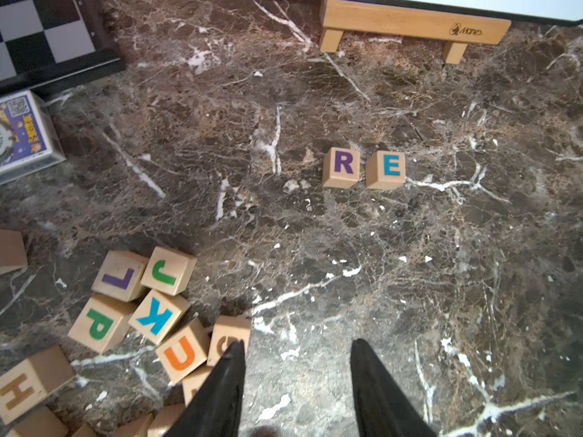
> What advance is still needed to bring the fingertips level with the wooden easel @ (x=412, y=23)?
230 mm
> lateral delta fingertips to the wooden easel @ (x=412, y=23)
right 116 mm
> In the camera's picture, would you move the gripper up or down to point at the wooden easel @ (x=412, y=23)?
up
